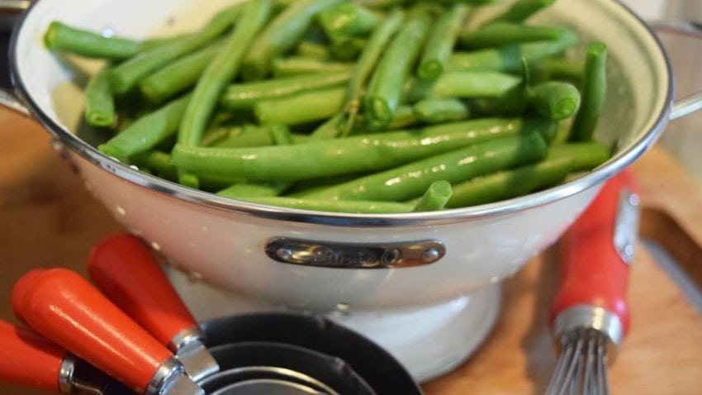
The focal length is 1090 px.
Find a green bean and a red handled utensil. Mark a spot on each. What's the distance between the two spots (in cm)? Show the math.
Green bean: at (348, 151), depth ≈ 31.6 cm
Red handled utensil: at (150, 300), depth ≈ 30.7 cm
Difference in the image plane ≈ 7.0 cm
Depth difference = 31.6 − 30.7 = 0.9 cm
Total distance = √(difference in the image plane² + depth difference²) = √(7.0² + 0.9²) = 7.1 cm
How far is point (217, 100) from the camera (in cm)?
34.4
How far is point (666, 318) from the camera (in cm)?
36.0
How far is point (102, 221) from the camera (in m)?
0.40
